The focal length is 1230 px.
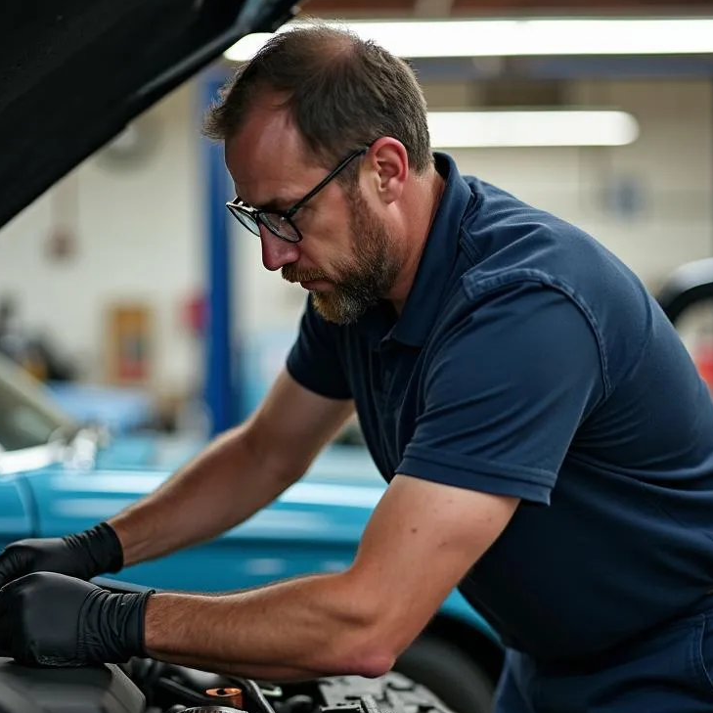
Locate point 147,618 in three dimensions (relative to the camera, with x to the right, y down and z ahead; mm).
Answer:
(-263, 329, 1524)

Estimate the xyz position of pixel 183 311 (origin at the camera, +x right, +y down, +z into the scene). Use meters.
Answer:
(-2.04, -0.53, 14.43)

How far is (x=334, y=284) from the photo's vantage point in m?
1.72

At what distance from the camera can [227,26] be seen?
1865 mm

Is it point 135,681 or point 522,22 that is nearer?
point 135,681

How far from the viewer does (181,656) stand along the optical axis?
4.95ft

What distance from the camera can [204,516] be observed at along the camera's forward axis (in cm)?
217

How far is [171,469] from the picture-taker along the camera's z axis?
343 centimetres

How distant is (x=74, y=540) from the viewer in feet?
6.47

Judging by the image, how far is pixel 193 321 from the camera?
549 inches

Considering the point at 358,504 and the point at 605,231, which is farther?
the point at 605,231

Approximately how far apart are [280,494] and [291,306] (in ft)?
39.7

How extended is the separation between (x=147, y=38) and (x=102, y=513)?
1.51m

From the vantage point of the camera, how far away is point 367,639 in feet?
4.76

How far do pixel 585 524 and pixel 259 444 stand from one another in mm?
722

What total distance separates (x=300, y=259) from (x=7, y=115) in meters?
0.47

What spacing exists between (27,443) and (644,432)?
2.21m

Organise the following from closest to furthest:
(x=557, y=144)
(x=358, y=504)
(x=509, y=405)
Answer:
(x=509, y=405) < (x=358, y=504) < (x=557, y=144)

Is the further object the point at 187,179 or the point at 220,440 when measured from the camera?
the point at 187,179

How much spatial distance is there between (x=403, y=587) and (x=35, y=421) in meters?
2.41

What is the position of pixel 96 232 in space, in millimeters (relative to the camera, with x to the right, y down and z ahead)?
(-3098, -1479, 14558)

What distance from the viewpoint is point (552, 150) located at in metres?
14.8

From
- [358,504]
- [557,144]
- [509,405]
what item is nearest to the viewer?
[509,405]
